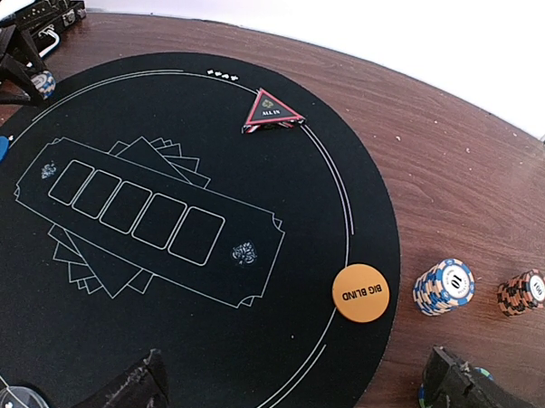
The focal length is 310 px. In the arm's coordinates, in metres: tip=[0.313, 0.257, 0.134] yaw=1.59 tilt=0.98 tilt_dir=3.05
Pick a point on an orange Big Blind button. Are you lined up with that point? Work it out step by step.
Orange Big Blind button: pixel (360, 293)
Where the gripper would land if lowered straight down: (272, 377)
Error right in the picture ≈ 0.069 m
Error up in the picture ≈ 0.065 m
Picture right, in the arm's axes = (cos(yaw), sin(yaw)) = (cos(1.59), sin(1.59)) = (-0.019, 1.000)
Picture up, in the arm's axes = (-sin(yaw), cos(yaw)) = (-1.000, -0.019)
Move = error right × picture right + error up × picture up = 0.069 × (-0.019, 1.000) + 0.065 × (-1.000, -0.019) = (-0.066, 0.068) m
Target = tip + move = (0.313, 0.257) + (-0.066, 0.068) = (0.247, 0.325) m
Length of the move = √((-0.066)² + 0.068²) = 0.095 m
Lined up (within 0.02 m)? 0.095 ≥ 0.02, so no
